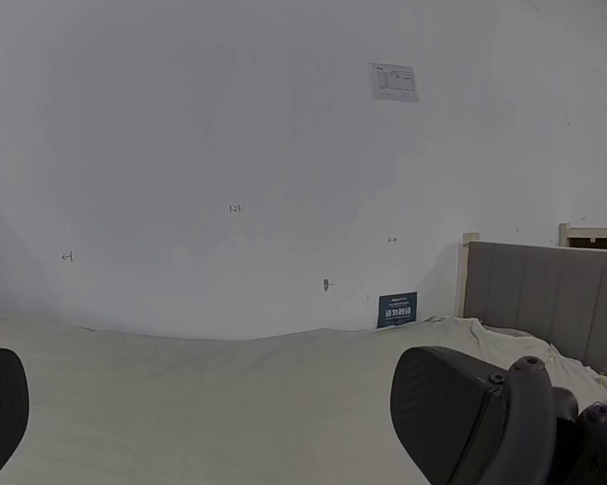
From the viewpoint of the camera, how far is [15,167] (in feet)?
3.019

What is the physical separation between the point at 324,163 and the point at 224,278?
21.74 inches

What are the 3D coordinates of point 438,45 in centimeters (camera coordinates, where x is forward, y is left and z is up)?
(128.7, -68.3, 85.3)

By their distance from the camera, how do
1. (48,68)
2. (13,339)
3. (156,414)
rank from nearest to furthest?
(156,414) → (13,339) → (48,68)

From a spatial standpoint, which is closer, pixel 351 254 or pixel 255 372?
pixel 255 372

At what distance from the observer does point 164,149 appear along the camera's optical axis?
1.062 m

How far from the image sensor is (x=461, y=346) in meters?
0.964

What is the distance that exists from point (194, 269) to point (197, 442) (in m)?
0.690

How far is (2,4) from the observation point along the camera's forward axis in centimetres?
79.1

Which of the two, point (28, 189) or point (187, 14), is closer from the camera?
point (28, 189)

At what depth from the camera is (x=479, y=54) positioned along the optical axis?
1344mm

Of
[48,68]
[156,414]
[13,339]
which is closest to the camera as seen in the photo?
[156,414]

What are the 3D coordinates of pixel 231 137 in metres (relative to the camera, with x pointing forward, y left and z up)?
(1.114, 0.250, 0.378)

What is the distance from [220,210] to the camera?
44.31 inches

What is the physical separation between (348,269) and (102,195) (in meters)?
0.956

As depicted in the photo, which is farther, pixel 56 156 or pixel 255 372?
pixel 56 156

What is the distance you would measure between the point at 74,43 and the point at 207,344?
1305 mm

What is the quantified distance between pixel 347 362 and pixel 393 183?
2.264 ft

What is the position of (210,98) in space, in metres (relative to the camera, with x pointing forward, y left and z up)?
(1.085, 0.326, 0.526)

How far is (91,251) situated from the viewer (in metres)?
1.027

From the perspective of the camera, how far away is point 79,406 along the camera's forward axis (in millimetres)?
535

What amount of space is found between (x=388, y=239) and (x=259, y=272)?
51.3 centimetres

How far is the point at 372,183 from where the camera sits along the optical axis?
1.249m
